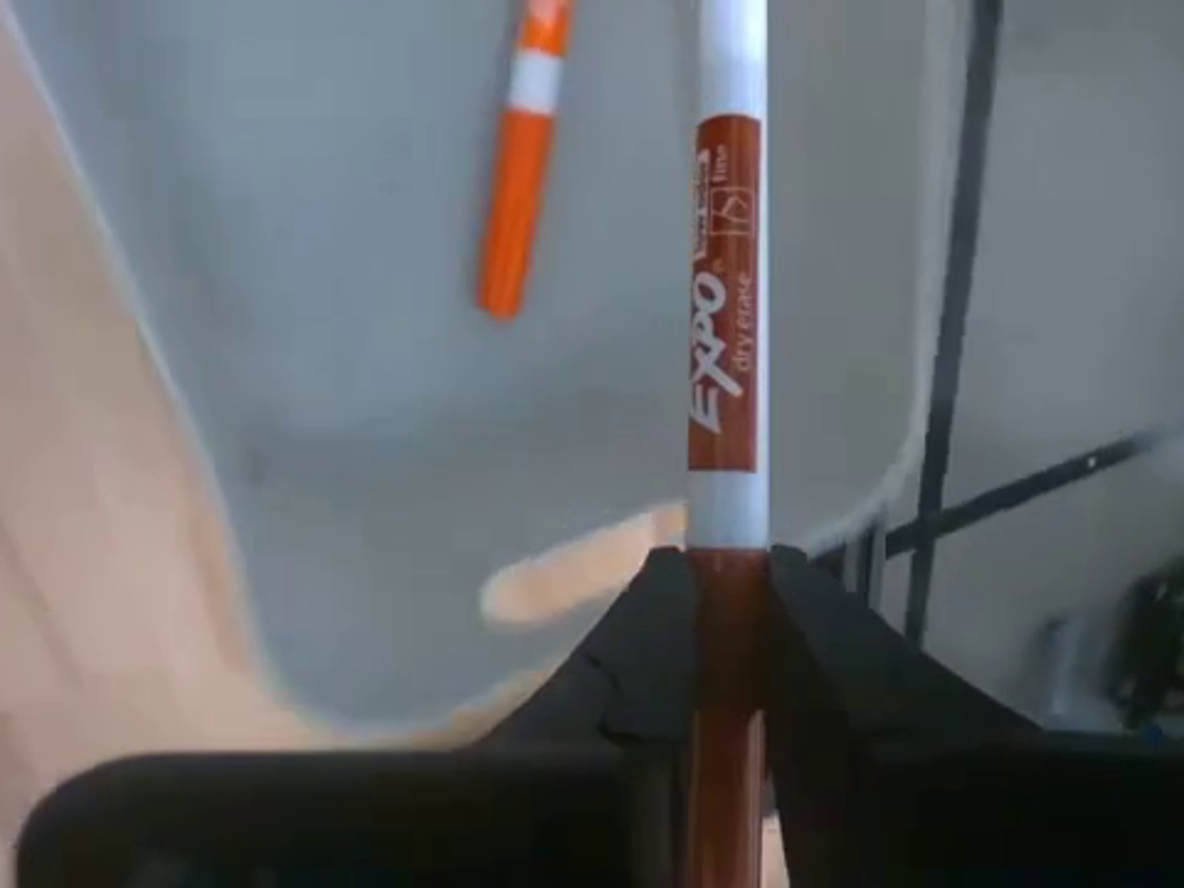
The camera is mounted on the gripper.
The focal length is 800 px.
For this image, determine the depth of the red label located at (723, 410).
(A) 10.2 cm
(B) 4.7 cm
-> A
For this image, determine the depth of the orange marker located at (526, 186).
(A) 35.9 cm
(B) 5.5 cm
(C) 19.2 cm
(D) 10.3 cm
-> C
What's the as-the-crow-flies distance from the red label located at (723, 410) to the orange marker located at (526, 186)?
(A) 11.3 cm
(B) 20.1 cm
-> A
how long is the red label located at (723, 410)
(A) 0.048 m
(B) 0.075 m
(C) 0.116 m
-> A
